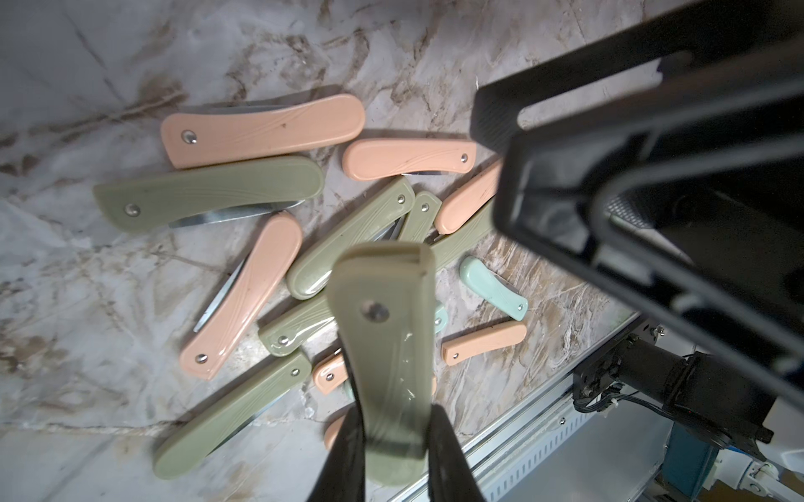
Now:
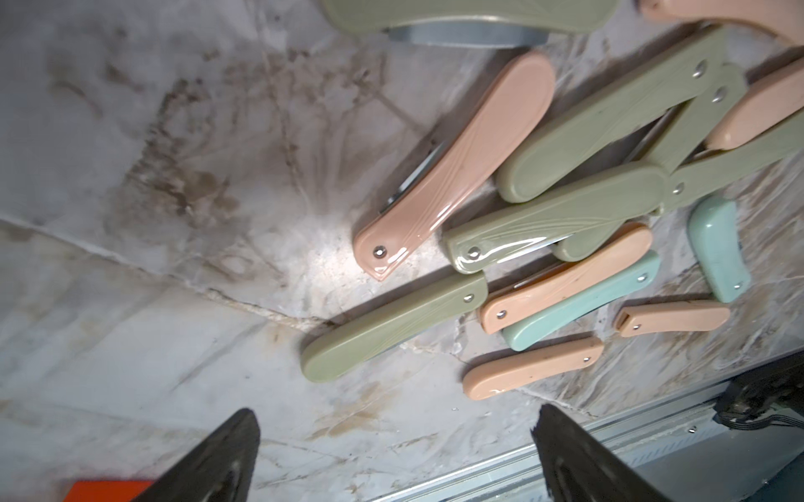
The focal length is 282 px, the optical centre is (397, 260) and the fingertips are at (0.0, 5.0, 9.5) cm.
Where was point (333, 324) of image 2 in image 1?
[181, 423]
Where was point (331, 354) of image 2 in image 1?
[178, 449]
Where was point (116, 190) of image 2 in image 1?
out of view
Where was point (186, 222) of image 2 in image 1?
[19, 376]
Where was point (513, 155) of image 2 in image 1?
[289, 272]
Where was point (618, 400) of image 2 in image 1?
[483, 415]
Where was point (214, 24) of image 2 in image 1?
[29, 244]
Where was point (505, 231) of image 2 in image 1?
[302, 319]
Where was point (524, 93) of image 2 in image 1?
[279, 238]
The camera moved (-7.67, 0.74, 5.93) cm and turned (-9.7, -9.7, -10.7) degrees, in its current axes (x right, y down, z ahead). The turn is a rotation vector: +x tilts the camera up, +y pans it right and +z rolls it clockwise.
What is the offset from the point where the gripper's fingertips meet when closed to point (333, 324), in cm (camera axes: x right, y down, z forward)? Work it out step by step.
In image 1: (181, 423)
Lens distortion: small
Without the rotation = (181, 423) rotated by (9.7, 9.7, 10.7) degrees = (242, 321)
Parallax in x = 242 − 333 = -91 px
Pixels from centre = 242 − 397 = -155 px
Depth = (focal length × move right − pixels from centre × move ahead) ÷ parallax = (282 × (-7.67) − (-155) × 5.93) ÷ (-91) = (-2162.94 − (-919.15)) ÷ (-91) = -1243.79 ÷ (-91) = 13.7 cm
Right of the camera ≈ -3.1 cm
Down from the camera ≈ 2.9 cm
Offset = (right, down, depth) − fingertips = (-3.1, 2.9, 13.7) − (0.0, 5.0, 9.5) = (-3.1, -2.1, 4.2) cm
Between the fingers? no
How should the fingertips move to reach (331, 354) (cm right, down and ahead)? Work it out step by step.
In image 1: (178, 449)
Lens distortion: small
Without the rotation = (178, 449) rotated by (9.7, 9.7, 10.7) degrees = (238, 340)
Parallax in x = 238 − 331 = -93 px
Pixels from centre = 238 − 397 = -159 px
Depth = (focal length × move right − pixels from centre × move ahead) ÷ parallax = (282 × (-7.67) − (-159) × 5.93) ÷ (-93) = (-2162.94 − (-942.87)) ÷ (-93) = -1220.07 ÷ (-93) = 13.1 cm
Right of the camera ≈ -3.0 cm
Down from the camera ≈ 4.1 cm
Offset = (right, down, depth) − fingertips = (-3.0, 4.1, 13.1) − (0.0, 5.0, 9.5) = (-3.0, -0.9, 3.6) cm
Between the fingers? no
